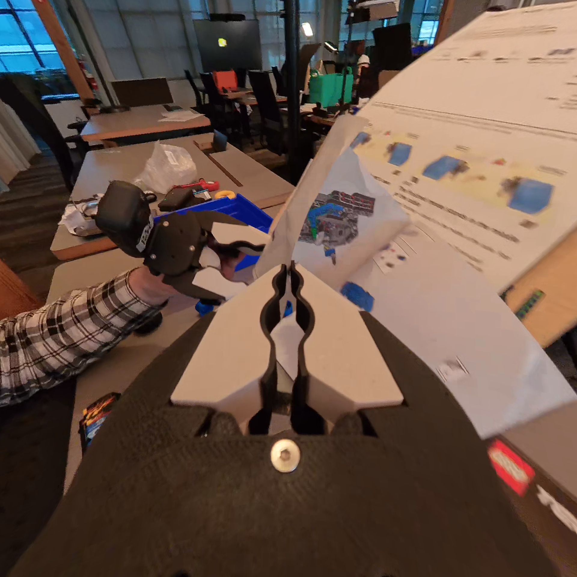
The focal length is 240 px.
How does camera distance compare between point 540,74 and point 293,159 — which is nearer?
point 540,74

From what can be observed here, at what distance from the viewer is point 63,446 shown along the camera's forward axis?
0.335m

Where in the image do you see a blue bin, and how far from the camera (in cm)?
[240,209], 71.7 cm

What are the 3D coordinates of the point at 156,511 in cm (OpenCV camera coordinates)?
(-2.3, 3.9, 4.2)

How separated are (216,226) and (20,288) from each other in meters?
0.775

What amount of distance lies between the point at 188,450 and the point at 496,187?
0.274 metres

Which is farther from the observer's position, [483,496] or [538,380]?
[538,380]

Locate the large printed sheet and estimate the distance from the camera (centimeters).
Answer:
(468, 175), 22.1 centimeters

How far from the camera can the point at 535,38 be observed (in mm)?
252

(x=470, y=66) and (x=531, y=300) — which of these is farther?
(x=470, y=66)

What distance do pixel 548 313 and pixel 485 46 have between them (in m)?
0.326

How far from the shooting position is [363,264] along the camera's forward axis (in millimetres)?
232

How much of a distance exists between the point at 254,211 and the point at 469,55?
48.0cm

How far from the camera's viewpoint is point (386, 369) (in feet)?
0.237

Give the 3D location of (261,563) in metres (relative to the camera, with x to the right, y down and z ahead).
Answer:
(-0.004, 0.042, 0.037)

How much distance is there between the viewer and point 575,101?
0.196 meters

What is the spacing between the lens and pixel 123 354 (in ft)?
1.457

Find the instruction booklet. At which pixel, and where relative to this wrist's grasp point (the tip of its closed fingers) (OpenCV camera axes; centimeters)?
[337,225], offset (5.3, -5.4, 11.2)

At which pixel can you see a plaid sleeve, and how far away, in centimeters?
(62,324), 34.1 centimeters

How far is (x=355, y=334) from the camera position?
0.278 feet

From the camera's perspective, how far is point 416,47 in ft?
16.259
